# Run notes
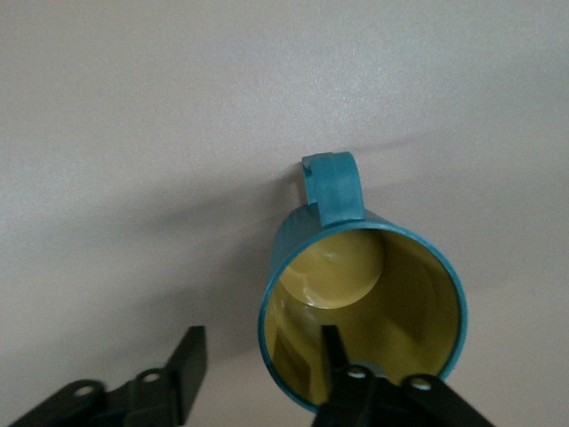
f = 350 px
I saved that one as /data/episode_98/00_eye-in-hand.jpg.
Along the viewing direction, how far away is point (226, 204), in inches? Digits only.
8.5
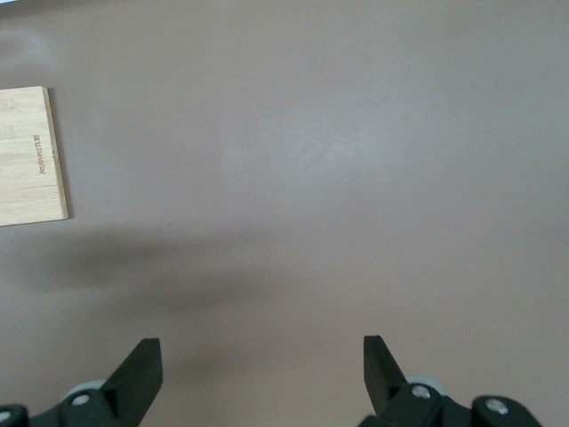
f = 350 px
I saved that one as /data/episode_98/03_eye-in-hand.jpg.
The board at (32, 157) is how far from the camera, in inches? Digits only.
23.9
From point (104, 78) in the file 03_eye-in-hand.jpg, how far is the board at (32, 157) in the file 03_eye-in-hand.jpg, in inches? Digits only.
7.5
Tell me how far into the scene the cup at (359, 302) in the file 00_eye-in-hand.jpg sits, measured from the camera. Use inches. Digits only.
8.7
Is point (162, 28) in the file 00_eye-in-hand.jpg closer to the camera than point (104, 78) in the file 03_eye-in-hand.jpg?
Yes
